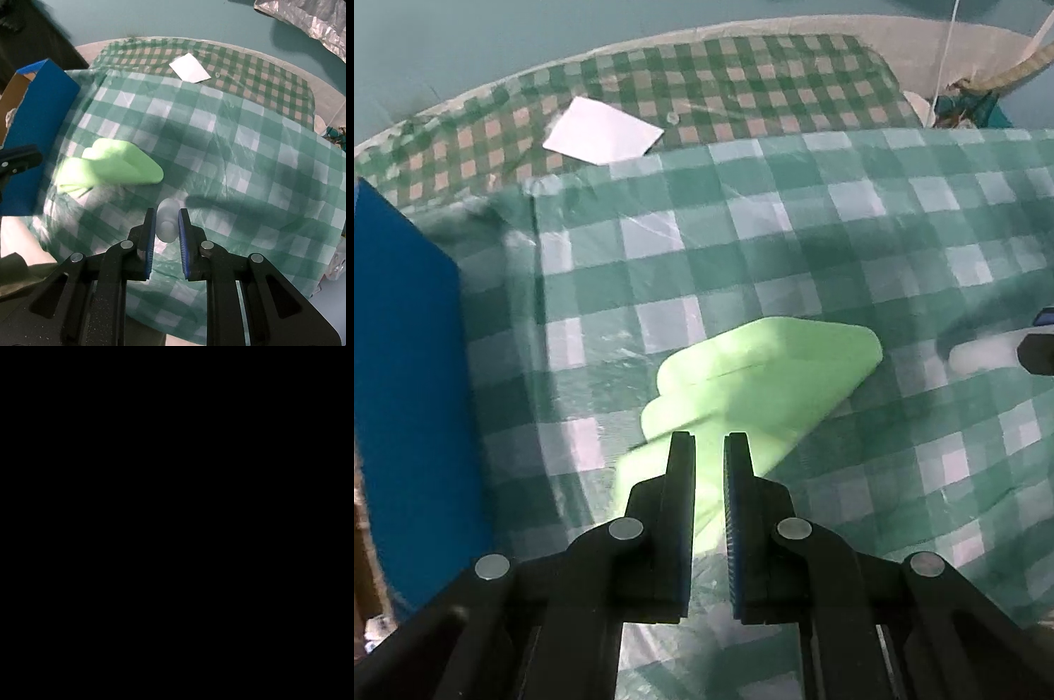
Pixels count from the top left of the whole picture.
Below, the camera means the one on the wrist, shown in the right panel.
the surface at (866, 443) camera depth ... 9.2 inches
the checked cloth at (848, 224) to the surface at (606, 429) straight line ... 7.8 inches
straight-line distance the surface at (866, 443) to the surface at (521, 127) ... 30.2 inches
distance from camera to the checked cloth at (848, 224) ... 10.4 inches
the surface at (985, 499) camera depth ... 8.8 inches
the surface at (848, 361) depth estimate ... 9.4 inches
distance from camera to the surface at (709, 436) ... 8.9 inches
